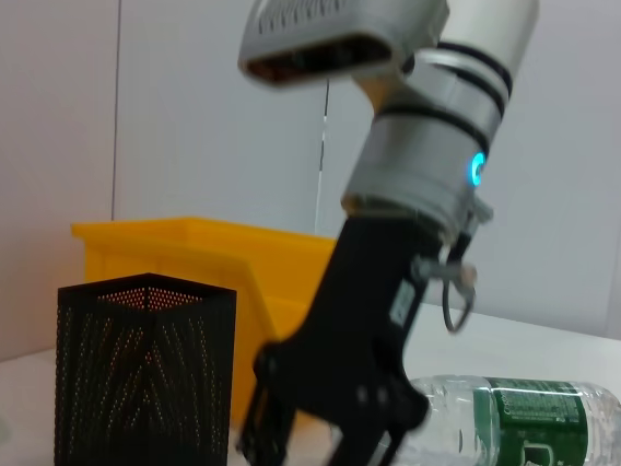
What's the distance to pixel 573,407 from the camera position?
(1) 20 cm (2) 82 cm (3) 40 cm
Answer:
(3) 40 cm
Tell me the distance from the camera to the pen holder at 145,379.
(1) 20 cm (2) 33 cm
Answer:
(2) 33 cm
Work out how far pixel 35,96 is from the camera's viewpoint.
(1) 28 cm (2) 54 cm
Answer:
(2) 54 cm
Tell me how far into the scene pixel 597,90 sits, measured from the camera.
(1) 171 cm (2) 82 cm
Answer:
(2) 82 cm
